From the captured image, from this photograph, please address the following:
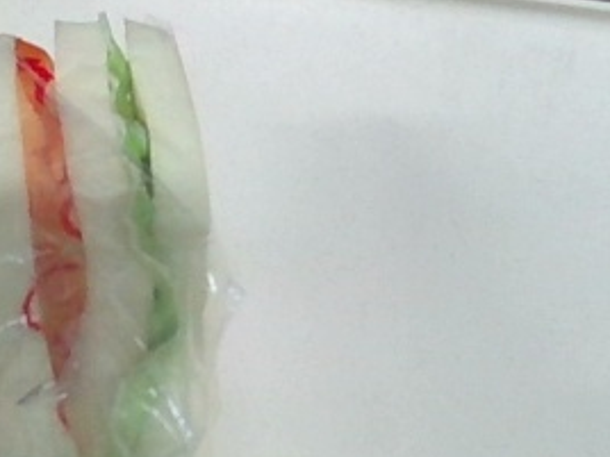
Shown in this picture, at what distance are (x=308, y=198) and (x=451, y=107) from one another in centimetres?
6.3

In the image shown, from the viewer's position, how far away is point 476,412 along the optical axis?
1.172ft

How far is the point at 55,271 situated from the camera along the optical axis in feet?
0.536

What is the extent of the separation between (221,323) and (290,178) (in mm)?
60

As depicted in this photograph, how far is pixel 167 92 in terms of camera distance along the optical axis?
193mm

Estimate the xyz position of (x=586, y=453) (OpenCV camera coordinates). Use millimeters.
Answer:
(111, 89, 368)

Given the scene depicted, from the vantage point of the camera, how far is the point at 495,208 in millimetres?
343

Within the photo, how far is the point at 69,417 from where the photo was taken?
148mm

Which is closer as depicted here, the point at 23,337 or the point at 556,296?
the point at 23,337

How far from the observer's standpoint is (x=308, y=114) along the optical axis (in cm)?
32.4

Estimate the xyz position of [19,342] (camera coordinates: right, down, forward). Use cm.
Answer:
(-5.1, 2.0, 15.5)

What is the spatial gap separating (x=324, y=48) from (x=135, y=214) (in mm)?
163

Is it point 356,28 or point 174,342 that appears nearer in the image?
point 174,342

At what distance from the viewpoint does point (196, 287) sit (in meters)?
0.175

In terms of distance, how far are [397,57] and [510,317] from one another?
0.360 ft

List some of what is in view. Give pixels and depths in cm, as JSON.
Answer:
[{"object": "tray", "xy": [506, 312], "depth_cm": 35.1}]

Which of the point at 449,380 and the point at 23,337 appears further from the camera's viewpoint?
the point at 449,380

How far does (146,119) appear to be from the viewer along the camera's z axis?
0.188m
